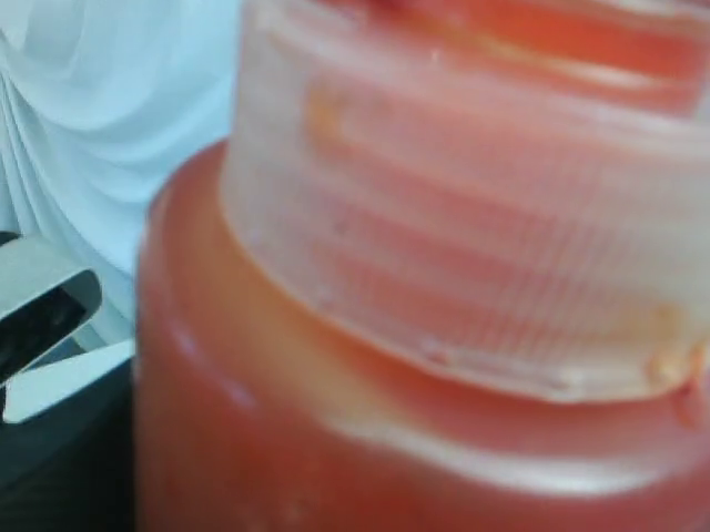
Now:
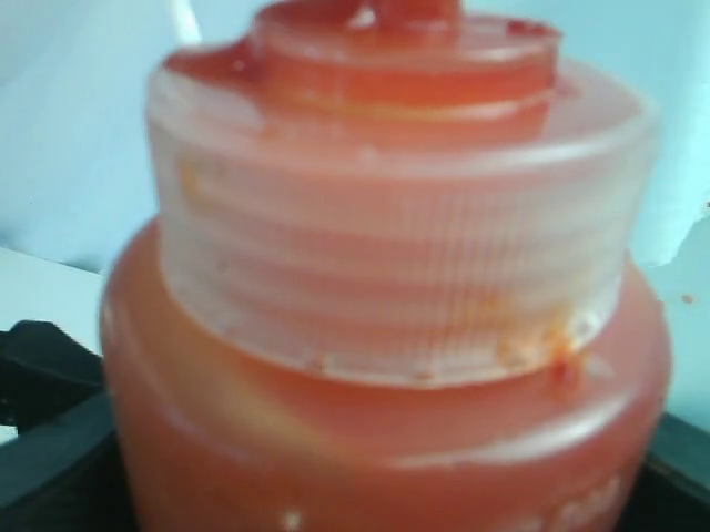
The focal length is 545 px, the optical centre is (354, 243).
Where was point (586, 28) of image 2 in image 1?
out of view
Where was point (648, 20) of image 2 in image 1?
out of view
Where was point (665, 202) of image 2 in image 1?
out of view
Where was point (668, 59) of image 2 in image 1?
out of view
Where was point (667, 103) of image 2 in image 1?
out of view
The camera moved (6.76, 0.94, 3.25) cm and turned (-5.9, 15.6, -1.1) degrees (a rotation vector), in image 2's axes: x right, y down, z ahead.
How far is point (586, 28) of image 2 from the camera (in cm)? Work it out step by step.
Match in image 1: out of view, so can't triangulate
Depth ≈ 39.2 cm
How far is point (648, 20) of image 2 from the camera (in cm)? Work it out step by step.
Match in image 1: out of view, so can't triangulate
Depth ≈ 37.6 cm
